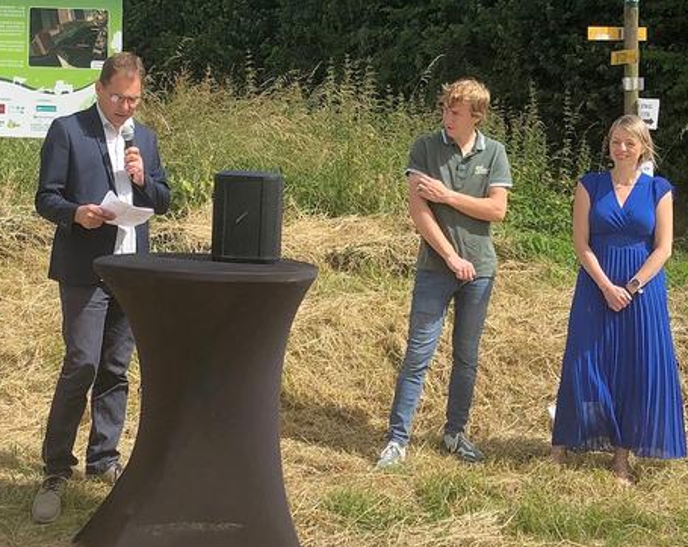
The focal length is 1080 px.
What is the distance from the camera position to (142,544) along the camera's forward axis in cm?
359

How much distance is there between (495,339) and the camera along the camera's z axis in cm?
688

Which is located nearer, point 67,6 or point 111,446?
point 111,446

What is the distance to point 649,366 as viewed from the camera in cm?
499

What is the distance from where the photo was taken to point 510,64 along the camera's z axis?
47.4 feet

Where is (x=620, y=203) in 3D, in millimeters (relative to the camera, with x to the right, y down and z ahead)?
(1263, -323, 4985)

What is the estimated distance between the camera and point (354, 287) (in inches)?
298

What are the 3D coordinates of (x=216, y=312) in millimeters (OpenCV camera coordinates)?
(-403, 122, 3426)

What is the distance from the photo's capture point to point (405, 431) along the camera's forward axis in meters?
5.18

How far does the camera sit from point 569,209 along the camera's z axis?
9.52 m

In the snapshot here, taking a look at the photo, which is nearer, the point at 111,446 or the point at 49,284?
the point at 111,446

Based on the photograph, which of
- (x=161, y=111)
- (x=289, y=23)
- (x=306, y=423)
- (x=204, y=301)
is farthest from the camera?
(x=289, y=23)

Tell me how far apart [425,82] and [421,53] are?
1.51ft

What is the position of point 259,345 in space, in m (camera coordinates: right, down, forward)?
(-0.28, 0.24, 3.56)

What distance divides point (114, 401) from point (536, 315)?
3.53m

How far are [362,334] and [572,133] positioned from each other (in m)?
7.52

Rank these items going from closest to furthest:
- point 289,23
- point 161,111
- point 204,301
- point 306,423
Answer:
point 204,301 → point 306,423 → point 161,111 → point 289,23

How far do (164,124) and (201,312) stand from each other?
6735 mm

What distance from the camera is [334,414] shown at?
611cm

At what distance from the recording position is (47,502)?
428 centimetres

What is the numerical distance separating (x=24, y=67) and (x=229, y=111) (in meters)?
4.97

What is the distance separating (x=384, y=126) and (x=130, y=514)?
7119 mm

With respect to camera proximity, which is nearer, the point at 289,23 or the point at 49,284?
the point at 49,284
